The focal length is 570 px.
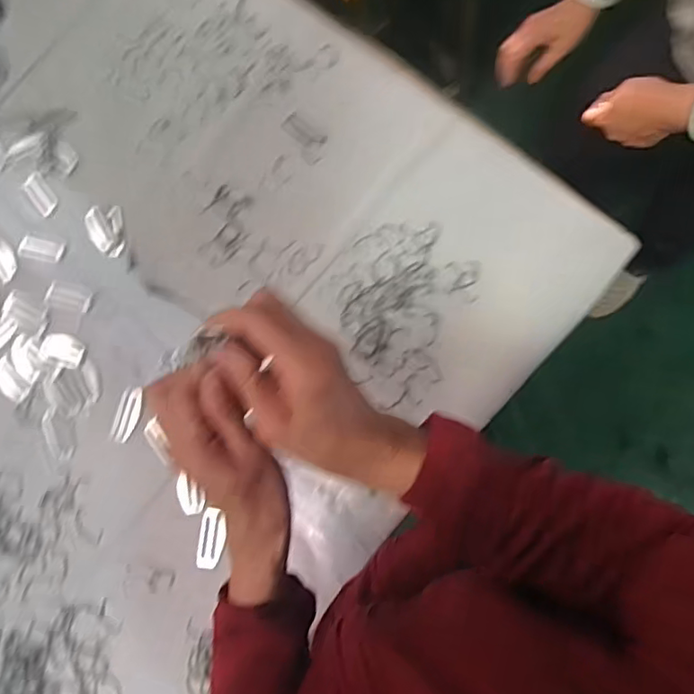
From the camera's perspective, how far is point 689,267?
129.6cm

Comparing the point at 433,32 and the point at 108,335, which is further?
the point at 433,32

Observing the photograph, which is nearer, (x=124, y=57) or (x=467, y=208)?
(x=467, y=208)

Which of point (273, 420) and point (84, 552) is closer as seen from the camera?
point (273, 420)

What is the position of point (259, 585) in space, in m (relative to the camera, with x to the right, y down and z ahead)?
(-0.054, 0.148, 0.350)

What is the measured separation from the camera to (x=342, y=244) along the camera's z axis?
68.6 cm

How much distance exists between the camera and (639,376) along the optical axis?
4.426 ft

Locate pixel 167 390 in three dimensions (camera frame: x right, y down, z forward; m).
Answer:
(-0.107, 0.026, 0.337)

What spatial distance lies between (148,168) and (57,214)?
133 millimetres

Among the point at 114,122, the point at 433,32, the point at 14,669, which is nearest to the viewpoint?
the point at 14,669

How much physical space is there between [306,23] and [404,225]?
0.311 m

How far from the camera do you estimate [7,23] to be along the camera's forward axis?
775 mm

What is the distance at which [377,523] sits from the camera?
0.648 m

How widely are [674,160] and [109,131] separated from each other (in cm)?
114.7

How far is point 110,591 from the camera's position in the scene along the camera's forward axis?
63.2cm

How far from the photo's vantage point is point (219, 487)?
0.329 m

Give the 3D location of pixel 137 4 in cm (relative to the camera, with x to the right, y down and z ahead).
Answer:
(-28.7, -47.0, 77.6)

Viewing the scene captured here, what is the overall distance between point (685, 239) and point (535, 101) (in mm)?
477

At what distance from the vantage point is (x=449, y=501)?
12.43 inches

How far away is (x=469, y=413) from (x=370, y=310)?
0.164 metres

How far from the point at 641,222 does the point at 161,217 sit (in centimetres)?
109.3

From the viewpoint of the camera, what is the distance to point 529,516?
321mm

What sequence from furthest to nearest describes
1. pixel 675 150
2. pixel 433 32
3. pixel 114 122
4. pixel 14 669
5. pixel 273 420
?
pixel 433 32 → pixel 675 150 → pixel 114 122 → pixel 14 669 → pixel 273 420
